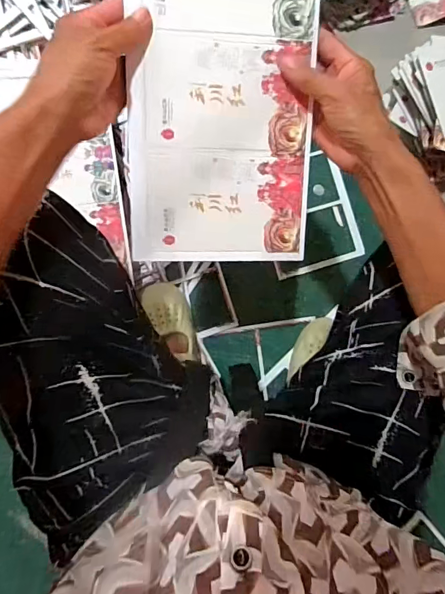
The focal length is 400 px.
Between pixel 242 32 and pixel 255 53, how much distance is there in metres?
0.019

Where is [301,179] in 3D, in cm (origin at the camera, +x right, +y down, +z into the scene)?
(7.4, -11.2, 34.7)

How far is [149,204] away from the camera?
35.1cm

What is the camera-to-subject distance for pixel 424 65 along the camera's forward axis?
0.418 m

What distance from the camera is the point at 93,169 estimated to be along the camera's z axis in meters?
0.572

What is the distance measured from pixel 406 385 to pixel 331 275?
12.02 inches

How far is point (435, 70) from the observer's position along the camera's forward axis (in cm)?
41.9

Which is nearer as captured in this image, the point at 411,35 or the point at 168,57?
the point at 168,57

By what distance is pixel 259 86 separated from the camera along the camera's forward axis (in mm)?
311

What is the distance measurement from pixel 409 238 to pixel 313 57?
6.89 inches

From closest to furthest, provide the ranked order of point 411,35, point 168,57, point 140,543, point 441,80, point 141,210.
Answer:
point 140,543, point 168,57, point 141,210, point 441,80, point 411,35

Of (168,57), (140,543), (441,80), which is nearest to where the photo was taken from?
(140,543)

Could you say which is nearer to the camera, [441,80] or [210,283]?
[441,80]

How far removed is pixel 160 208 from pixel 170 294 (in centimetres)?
29.2

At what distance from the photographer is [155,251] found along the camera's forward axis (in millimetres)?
367

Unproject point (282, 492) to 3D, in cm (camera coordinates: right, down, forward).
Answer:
(4.6, 13.4, 31.5)

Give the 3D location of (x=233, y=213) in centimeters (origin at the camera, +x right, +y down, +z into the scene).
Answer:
(1.1, -8.2, 35.7)

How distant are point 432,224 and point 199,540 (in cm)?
27.1

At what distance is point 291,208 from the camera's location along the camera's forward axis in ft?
1.170

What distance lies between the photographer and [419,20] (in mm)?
490

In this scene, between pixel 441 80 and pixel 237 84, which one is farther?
pixel 441 80

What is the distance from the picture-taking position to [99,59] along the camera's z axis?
267mm

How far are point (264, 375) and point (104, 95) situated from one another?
1.709ft
